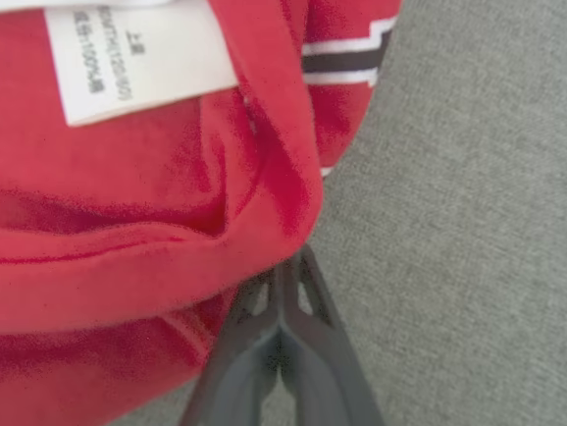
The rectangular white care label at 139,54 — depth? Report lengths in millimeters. It's 88 mm away.
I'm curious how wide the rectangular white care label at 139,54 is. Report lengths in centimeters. Roughly 1.8 cm.
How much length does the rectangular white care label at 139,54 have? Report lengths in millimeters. Around 31 mm long.
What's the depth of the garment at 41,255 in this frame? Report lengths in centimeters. It's roughly 7.9 cm from the lens.
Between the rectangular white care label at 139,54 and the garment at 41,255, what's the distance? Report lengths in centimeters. Looks like 3.9 cm.
